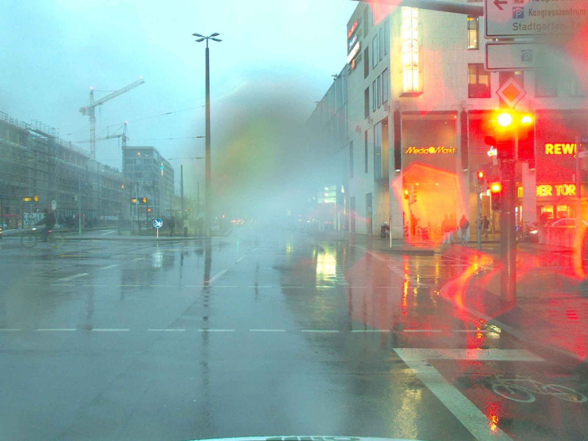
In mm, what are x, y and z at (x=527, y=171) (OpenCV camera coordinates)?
(17833, -3540, 45654)

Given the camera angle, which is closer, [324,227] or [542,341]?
[542,341]

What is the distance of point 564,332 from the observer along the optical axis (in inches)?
311

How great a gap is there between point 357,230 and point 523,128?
1757cm

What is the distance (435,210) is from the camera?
51.7 meters

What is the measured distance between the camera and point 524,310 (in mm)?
10408

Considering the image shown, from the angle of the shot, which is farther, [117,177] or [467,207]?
[467,207]

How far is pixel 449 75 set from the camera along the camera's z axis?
10883 millimetres

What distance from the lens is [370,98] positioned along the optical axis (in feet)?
172

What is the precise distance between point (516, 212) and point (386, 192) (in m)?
14.7

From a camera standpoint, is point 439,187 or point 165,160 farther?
point 439,187

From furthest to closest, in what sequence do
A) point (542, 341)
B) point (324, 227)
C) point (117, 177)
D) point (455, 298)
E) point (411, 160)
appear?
point (324, 227) > point (411, 160) > point (117, 177) > point (455, 298) > point (542, 341)

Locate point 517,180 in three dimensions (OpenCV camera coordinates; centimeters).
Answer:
(1849, -314, 4935)

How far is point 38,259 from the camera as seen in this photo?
27094mm

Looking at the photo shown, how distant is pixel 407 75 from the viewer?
11020mm

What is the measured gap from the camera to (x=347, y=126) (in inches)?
2550

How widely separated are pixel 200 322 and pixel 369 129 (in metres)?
46.1

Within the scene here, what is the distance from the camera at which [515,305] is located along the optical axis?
1037 cm

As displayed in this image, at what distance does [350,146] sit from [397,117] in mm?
17138

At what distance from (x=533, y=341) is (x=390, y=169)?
129 feet

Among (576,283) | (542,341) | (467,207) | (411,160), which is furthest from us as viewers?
(411,160)

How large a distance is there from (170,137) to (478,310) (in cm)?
3148

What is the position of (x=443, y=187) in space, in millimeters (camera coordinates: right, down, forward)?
(12967, -2692, 51791)
